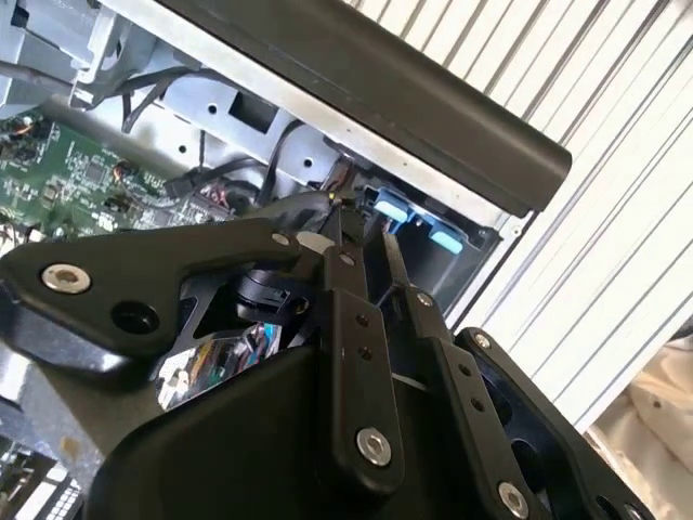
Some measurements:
the spot at pixel (200,107) depth (from camera) - 0.240m
the spot at pixel (494,185) distance from viewpoint - 0.189m
3D dist the spot at pixel (455,501) to the spot at pixel (402,265) - 0.081m
the spot at pixel (455,501) observed depth - 0.068m
closest between the spot at pixel (564,475) and the spot at pixel (193,34) - The spot at pixel (564,475)
